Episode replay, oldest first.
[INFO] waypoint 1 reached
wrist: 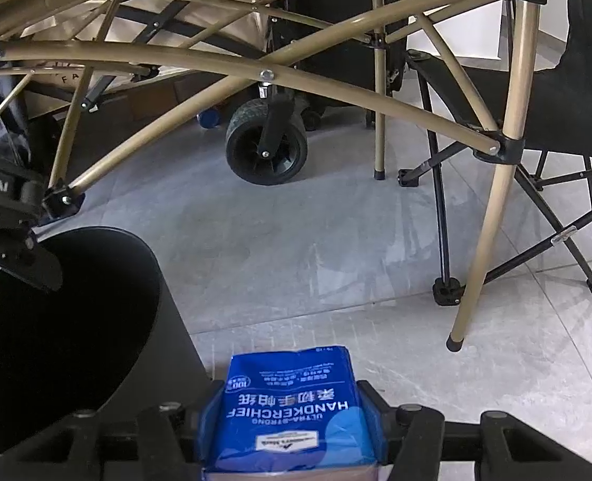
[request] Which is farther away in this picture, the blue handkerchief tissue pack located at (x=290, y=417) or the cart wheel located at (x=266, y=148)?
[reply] the cart wheel
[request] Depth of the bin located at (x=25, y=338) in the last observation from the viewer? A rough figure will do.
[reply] 32 cm
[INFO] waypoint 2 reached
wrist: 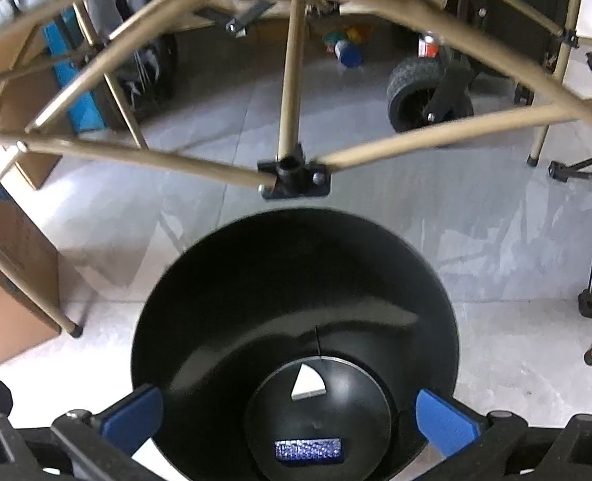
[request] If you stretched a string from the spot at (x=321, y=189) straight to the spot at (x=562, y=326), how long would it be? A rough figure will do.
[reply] 47 cm
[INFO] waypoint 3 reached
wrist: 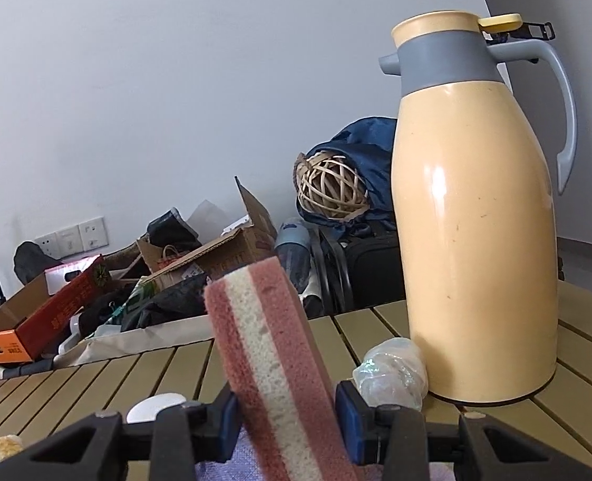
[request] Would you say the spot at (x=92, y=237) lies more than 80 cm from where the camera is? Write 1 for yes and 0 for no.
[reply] 1
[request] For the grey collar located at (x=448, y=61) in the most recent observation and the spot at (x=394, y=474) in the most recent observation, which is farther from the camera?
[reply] the grey collar located at (x=448, y=61) in the most recent observation
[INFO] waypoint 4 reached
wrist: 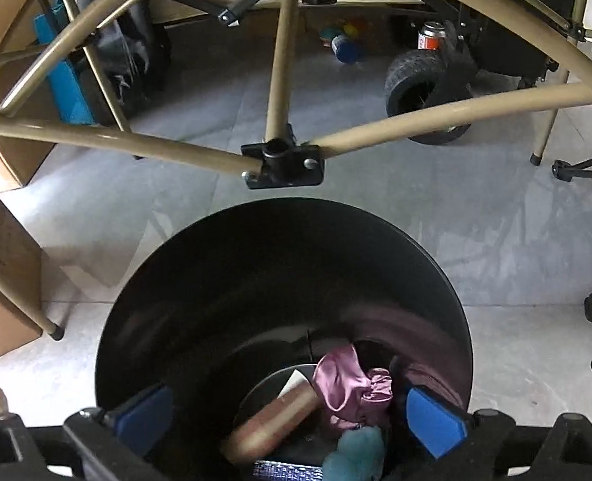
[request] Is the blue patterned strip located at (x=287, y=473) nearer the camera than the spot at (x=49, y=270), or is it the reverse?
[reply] the blue patterned strip located at (x=287, y=473)
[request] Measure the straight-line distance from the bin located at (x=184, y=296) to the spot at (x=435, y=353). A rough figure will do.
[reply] 19 cm
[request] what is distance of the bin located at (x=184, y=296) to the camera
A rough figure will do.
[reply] 29 cm
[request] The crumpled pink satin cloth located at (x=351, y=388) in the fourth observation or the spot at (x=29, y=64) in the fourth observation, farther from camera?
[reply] the spot at (x=29, y=64) in the fourth observation
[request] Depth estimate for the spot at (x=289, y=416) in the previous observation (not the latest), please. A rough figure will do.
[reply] 12 cm
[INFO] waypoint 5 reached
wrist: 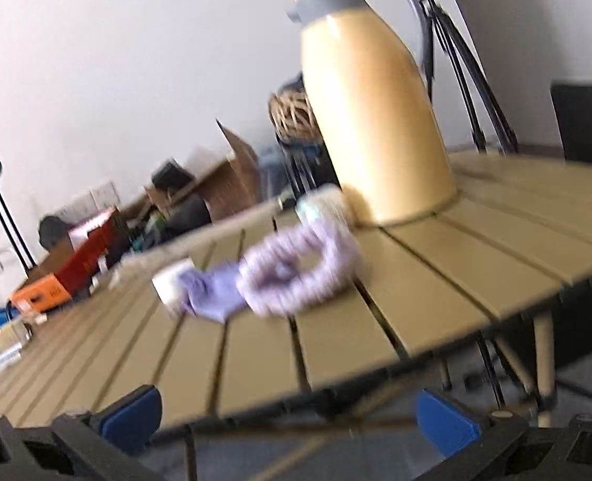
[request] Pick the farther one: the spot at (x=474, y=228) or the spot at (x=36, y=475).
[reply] the spot at (x=474, y=228)
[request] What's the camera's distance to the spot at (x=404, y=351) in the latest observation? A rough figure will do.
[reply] 21 cm
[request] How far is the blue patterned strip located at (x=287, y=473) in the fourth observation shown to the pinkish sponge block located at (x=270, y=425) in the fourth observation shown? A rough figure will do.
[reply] 5 cm
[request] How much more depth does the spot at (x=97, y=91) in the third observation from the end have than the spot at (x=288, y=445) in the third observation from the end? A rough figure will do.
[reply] 94 cm
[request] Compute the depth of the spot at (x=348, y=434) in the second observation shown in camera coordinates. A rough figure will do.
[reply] 44 cm
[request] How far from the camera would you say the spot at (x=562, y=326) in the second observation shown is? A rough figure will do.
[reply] 49 cm
